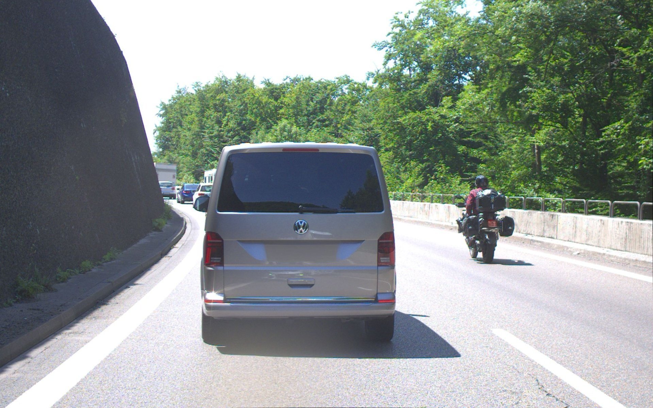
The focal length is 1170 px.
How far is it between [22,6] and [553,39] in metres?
32.1

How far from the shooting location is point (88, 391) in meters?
8.70

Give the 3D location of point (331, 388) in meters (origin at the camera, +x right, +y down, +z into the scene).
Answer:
(0.06, 1.45, 9.01)

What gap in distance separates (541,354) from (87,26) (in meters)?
18.3

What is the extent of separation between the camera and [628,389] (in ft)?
29.8

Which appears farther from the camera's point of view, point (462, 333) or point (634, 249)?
point (634, 249)

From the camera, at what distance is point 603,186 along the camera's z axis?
161 ft

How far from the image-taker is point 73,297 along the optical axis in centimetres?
1459

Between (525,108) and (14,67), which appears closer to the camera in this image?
(14,67)

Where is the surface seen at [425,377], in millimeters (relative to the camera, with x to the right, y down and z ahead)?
(833, 1447, 9542)

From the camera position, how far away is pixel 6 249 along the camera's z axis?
13324 millimetres

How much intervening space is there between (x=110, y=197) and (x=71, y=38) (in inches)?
130

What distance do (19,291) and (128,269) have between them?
5947 millimetres

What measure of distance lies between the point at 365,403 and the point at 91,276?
1002 centimetres

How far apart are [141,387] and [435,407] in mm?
2243

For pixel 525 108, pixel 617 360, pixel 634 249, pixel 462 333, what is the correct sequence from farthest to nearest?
pixel 525 108
pixel 634 249
pixel 462 333
pixel 617 360

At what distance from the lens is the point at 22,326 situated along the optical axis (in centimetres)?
1163

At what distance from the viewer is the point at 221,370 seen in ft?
32.0

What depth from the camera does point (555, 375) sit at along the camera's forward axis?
32.1ft

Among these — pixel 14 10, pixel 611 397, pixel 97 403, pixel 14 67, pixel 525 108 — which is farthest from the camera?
pixel 525 108

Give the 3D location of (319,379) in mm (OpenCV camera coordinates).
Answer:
(-42, 1432, 9322)

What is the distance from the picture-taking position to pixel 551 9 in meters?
42.2

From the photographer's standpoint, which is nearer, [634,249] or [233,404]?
[233,404]
